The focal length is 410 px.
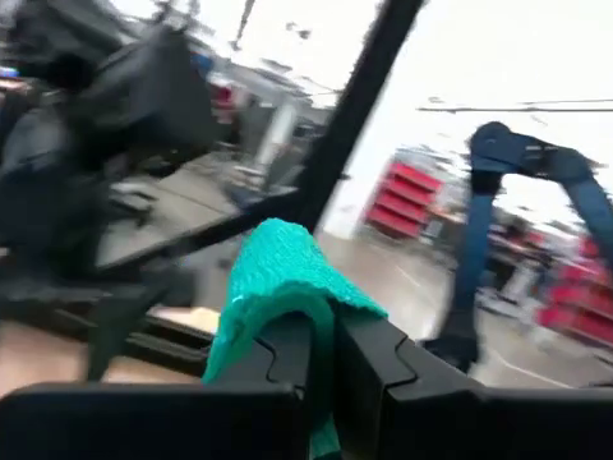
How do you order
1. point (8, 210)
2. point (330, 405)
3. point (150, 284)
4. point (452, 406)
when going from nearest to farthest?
1. point (452, 406)
2. point (330, 405)
3. point (8, 210)
4. point (150, 284)

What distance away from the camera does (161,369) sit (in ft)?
1.453

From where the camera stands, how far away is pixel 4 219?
0.181 meters

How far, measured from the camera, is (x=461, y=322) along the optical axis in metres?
0.538

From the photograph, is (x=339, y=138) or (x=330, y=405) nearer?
(x=330, y=405)

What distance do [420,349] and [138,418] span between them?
50 millimetres

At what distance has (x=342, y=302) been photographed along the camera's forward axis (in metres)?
0.088

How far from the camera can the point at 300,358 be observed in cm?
6.6

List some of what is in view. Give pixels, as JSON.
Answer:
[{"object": "bandage", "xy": [282, 263]}]

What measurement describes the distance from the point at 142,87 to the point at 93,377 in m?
0.161

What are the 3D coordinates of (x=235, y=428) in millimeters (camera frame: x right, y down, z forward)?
(-6, 17, 34)

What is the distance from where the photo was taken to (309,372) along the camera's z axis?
0.219 ft

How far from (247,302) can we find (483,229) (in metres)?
0.545

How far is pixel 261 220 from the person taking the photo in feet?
1.398

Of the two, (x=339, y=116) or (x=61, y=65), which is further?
(x=339, y=116)

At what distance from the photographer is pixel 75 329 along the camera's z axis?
418mm

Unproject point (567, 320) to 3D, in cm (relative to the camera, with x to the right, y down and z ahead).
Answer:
(271.8, 94.3, 450.3)

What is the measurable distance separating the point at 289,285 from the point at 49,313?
0.427 metres
